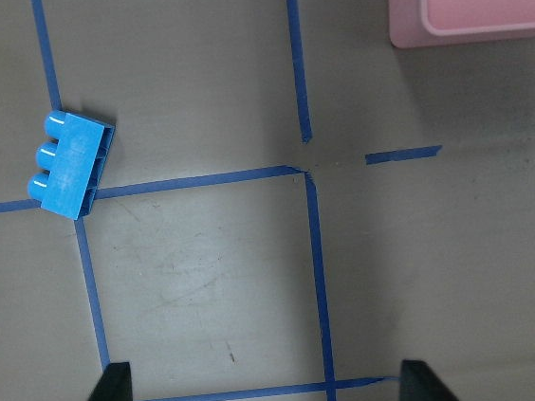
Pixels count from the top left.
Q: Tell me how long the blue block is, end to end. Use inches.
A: about 3.7 inches
